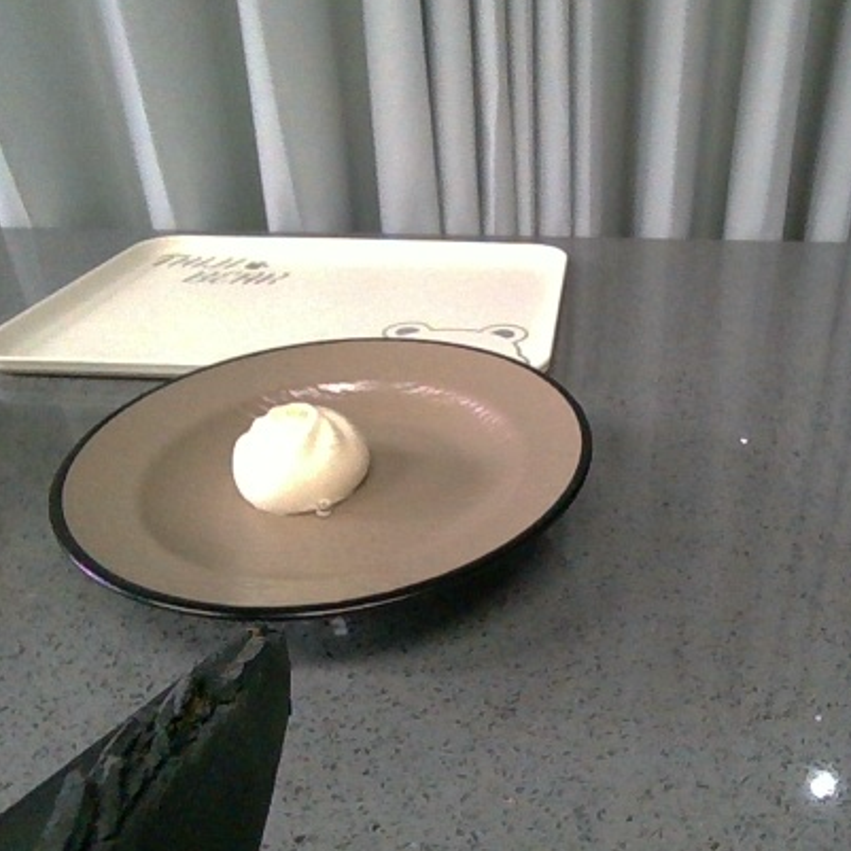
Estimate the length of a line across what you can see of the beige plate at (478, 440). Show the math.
Physical span ≈ 21.6 cm
Opposite edges: (53, 527), (589, 429)
Span in the image = sqrt((589 - 53)^2 + (527 - 429)^2) = 545 px
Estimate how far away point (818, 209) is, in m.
0.801
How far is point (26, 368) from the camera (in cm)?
53.7
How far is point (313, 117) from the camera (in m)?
0.768
